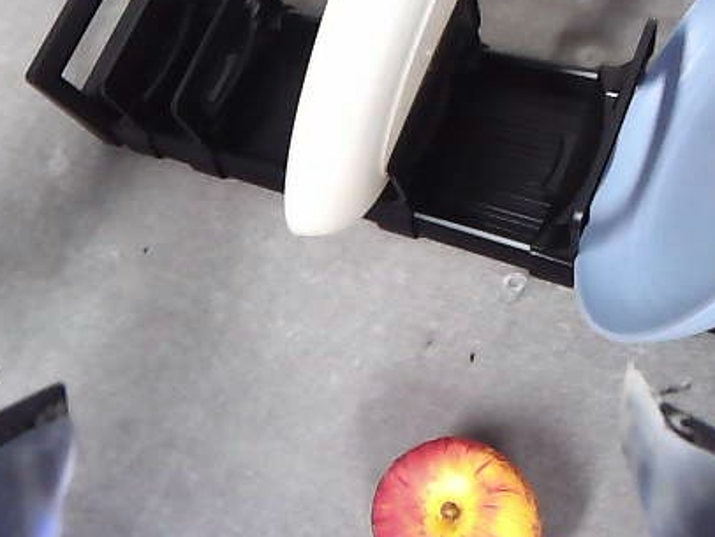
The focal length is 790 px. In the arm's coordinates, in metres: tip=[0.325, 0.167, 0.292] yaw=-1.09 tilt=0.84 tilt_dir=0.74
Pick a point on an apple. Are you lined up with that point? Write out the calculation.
Apple: pixel (457, 523)
Spot straight below the gripper: (497, 532)
Error right in the image ≈ -0.016 m
Error up in the image ≈ 0.004 m
Image right, in the arm's axes = (cos(yaw), sin(yaw)) = (cos(-1.09), sin(-1.09)) = (0.462, -0.887)
Image up, in the arm's axes = (-sin(yaw), cos(yaw)) = (0.887, 0.462)
Move = error right × image right + error up × image up = -0.016 × (0.462, -0.887) + 0.004 × (0.887, 0.462) = (-0.004, 0.016) m
New position = tip + move = (0.325, 0.167) + (-0.004, 0.016) = (0.321, 0.183) m
Length of the move = √((-0.004)² + 0.016²) = 0.016 m
Lined up (within 0.02 m)? 0.016 < 0.02, so yes
